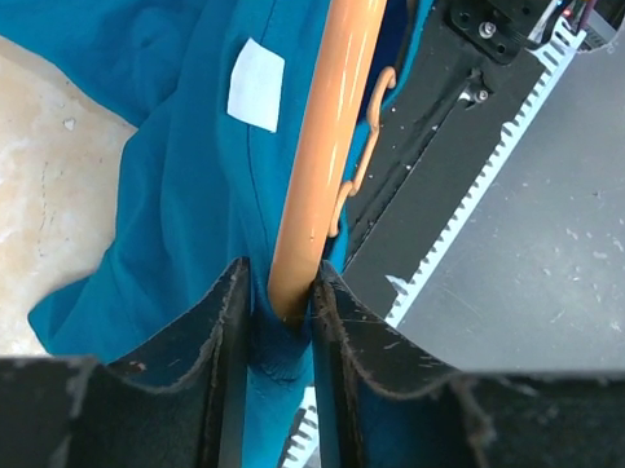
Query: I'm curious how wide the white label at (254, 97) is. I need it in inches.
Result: 0.6 inches
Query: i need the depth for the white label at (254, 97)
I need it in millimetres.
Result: 157 millimetres
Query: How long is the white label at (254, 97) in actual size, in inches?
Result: 1.0 inches
